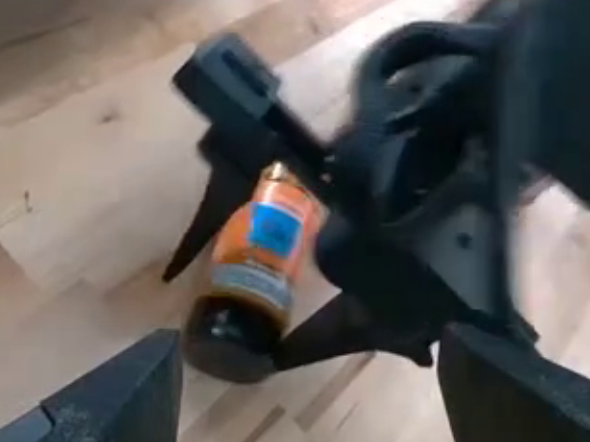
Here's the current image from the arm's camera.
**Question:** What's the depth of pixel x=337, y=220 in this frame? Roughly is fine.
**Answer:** 21 centimeters.

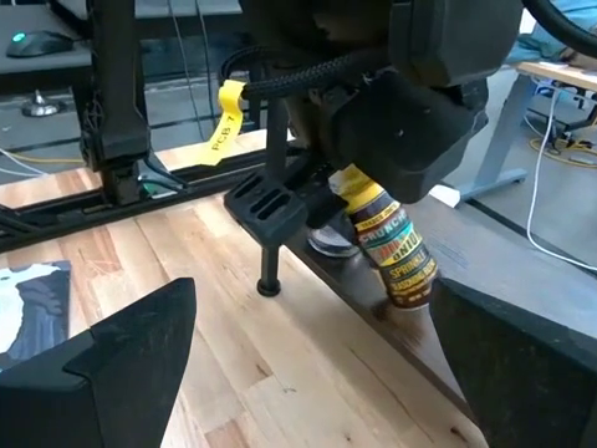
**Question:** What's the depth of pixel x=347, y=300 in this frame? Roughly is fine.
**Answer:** 36 centimeters.

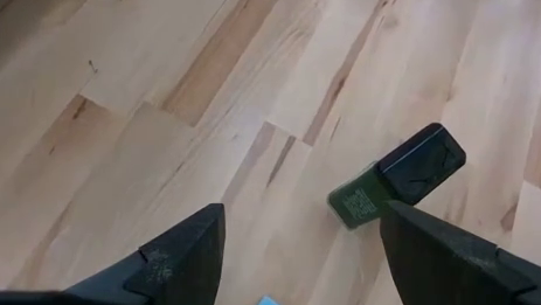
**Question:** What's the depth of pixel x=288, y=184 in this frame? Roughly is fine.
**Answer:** 29 centimeters.

